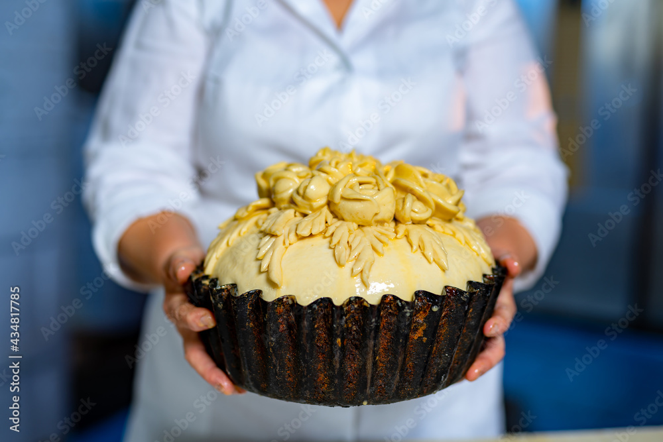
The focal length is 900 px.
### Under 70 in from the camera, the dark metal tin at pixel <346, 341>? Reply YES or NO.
YES.

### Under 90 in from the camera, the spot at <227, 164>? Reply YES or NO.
YES.

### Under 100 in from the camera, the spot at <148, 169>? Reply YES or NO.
YES.

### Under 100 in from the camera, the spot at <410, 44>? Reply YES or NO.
YES.

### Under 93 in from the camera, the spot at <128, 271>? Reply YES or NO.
YES.

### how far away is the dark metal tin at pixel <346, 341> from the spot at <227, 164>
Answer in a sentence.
The segment joining the spot at <227, 164> and the dark metal tin at pixel <346, 341> has a length of 0.406 m.

